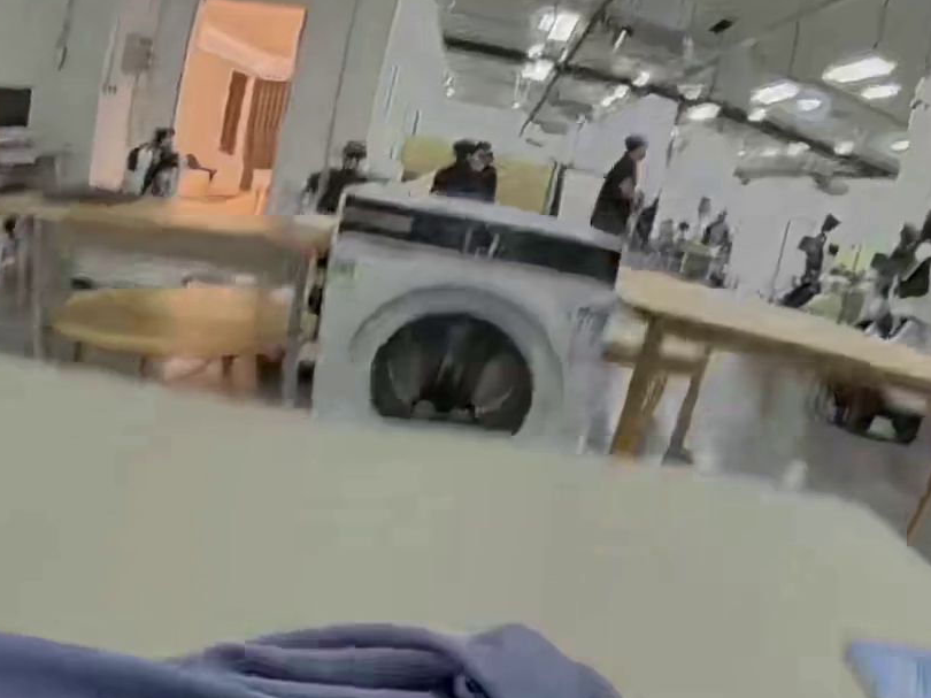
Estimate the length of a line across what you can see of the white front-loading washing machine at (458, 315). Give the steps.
True size ≈ 57.2 cm
Endpoints: (324, 297), (602, 335)
Apparent size = sqrt((602 - 324)^2 + (335 - 297)^2) = 281 px
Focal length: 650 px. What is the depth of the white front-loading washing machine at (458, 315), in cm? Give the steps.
Distance from the camera = focal length * true size / apparent size = 650 * 57.2 / 281 = 132.3 cm
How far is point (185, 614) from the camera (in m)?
0.415
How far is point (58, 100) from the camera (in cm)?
420.7
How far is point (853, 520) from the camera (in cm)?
90.4
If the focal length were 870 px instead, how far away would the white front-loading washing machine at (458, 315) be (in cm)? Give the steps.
Distance from the camera = focal length * true size / apparent size = 870 * 57.2 / 281 = 177.1 cm
